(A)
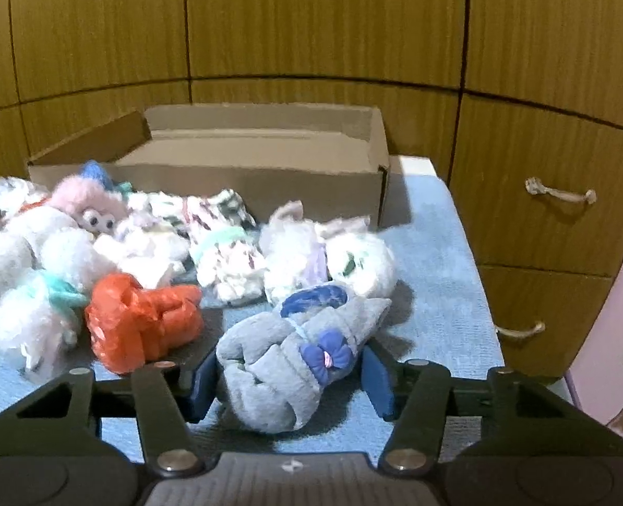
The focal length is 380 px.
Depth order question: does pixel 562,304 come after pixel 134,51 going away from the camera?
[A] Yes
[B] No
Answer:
A
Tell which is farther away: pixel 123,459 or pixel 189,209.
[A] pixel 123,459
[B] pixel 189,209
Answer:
B
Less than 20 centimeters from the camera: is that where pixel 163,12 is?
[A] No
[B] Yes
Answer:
A
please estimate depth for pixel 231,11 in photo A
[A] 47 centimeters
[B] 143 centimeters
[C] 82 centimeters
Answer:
A
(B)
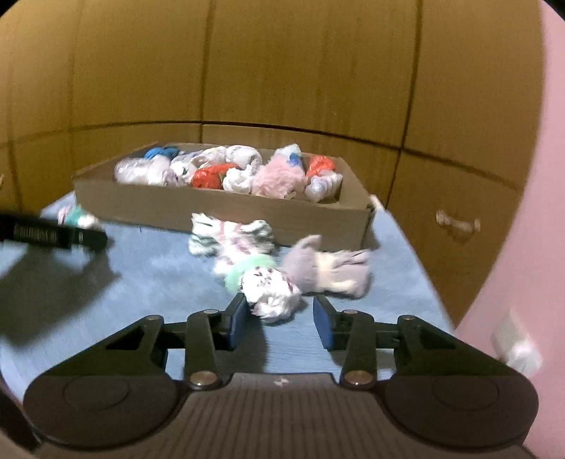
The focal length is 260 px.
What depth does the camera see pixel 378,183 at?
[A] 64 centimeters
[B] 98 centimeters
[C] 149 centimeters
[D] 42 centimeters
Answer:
D
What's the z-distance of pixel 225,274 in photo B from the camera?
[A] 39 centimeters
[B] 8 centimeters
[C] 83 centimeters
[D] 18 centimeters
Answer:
D
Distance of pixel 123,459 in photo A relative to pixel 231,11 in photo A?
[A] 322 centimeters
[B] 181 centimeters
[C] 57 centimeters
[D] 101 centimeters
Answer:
C
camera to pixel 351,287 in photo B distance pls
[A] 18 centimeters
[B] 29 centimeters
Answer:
A
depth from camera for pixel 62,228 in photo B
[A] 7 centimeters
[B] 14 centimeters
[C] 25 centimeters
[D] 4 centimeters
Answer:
B
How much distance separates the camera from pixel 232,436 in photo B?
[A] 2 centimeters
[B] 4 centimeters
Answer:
B
